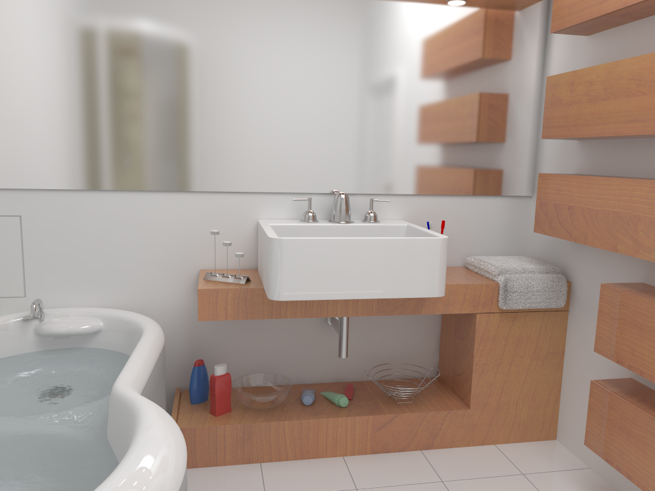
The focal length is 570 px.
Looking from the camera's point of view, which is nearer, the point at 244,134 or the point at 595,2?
the point at 595,2

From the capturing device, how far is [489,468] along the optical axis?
2.24 m

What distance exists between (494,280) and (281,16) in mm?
1393

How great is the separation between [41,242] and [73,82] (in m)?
0.65

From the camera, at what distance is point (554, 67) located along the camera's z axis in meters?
2.49

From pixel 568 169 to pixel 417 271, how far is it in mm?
885

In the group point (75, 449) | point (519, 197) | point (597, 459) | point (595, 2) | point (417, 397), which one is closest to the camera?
point (75, 449)

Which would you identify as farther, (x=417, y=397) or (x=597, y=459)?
(x=417, y=397)

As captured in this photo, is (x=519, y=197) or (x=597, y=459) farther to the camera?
(x=519, y=197)

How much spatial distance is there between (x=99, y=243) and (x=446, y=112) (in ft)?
5.21

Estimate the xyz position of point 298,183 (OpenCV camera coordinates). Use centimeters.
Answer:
(-13, -27, 244)

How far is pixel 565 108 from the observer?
214cm

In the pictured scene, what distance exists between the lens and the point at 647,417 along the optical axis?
5.72ft

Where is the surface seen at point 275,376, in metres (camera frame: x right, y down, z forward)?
(-0.23, 0.57, 2.47)

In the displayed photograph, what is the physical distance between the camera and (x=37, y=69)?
85.6 inches

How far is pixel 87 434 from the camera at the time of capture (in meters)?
1.55

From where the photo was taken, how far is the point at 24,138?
7.23ft

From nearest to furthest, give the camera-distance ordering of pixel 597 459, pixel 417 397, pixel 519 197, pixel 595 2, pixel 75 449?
pixel 75 449 → pixel 595 2 → pixel 597 459 → pixel 417 397 → pixel 519 197

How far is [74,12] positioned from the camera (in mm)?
2168

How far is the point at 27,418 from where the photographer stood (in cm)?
165

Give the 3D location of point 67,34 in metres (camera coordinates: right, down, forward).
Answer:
(-1.00, -0.81, 2.17)

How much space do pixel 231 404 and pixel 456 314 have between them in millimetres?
1043

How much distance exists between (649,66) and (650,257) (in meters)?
0.58
